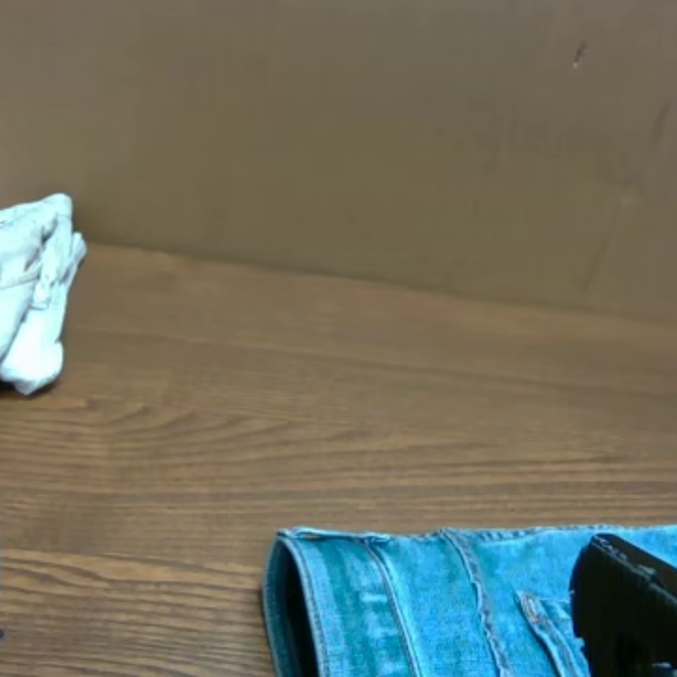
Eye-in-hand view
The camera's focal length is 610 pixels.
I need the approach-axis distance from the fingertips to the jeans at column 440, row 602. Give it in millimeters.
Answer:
109
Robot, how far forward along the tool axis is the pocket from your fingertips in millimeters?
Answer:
121
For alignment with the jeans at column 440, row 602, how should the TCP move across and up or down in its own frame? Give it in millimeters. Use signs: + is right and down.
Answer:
63, 137
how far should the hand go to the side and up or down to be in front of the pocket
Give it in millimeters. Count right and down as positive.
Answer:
116, 157
